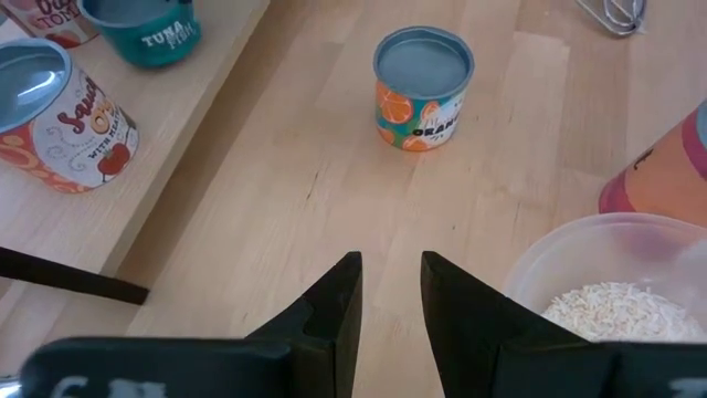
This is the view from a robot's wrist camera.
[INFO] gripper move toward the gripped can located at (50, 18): left 22.2 centimetres; up 9.1 centimetres; forward 17.6 centimetres
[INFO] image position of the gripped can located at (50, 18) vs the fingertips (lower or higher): higher
